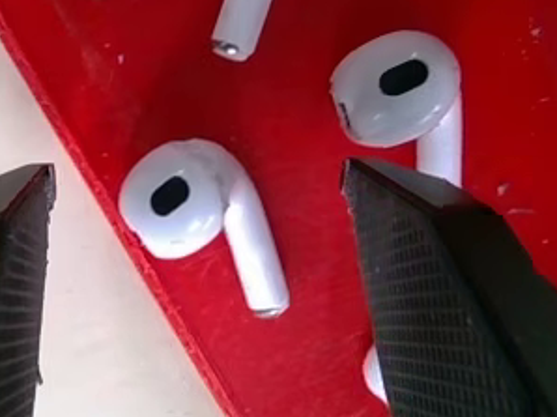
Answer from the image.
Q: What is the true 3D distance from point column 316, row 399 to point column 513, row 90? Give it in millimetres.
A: I'd say 65 mm.
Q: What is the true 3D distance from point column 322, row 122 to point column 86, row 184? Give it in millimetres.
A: I'd say 42 mm.
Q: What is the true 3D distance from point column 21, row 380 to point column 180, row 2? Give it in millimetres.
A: I'd say 68 mm.
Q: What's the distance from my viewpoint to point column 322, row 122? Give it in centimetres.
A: Somewhere near 13.1 cm.
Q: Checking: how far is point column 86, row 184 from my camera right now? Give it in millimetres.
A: I'd say 125 mm.
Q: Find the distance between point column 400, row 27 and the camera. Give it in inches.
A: Point column 400, row 27 sits about 5.1 in away.
